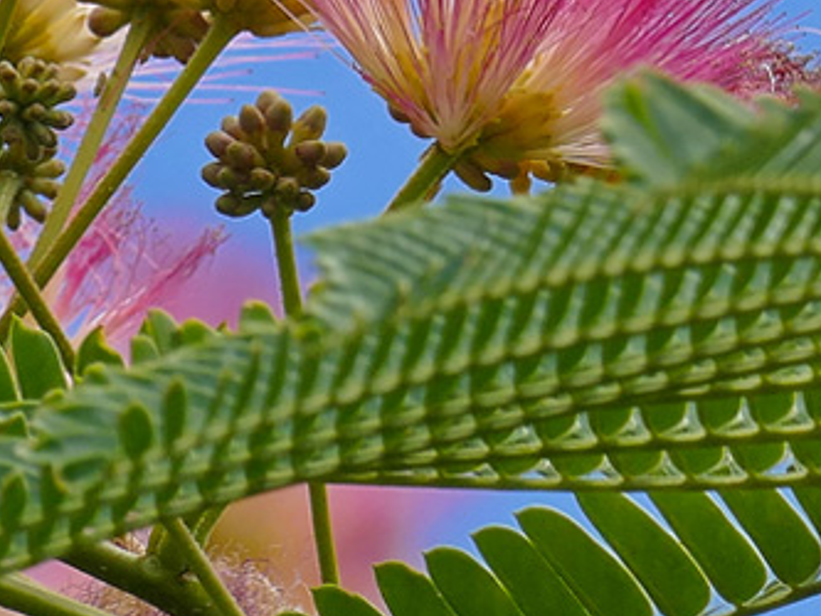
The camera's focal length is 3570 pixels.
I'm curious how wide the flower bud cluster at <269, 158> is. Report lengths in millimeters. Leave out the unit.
11
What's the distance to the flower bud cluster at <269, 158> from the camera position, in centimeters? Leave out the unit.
31.9
